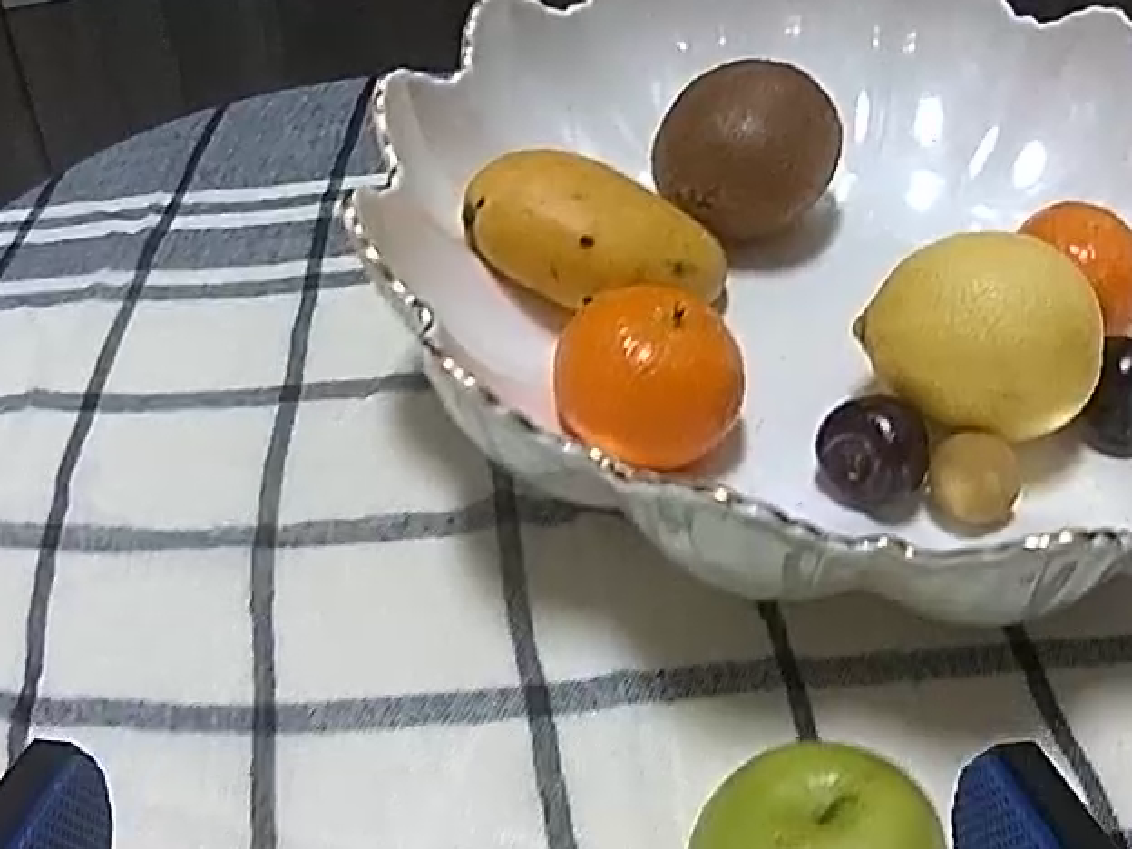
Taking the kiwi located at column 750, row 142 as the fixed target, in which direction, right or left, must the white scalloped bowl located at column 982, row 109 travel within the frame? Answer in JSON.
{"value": "left"}

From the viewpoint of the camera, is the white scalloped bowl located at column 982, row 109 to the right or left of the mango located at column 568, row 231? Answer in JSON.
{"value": "right"}

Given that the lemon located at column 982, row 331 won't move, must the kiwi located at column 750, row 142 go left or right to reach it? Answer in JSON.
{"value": "right"}

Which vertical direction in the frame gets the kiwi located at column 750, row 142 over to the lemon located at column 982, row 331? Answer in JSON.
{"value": "down"}

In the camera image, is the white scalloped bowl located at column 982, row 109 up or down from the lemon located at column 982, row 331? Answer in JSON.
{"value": "up"}

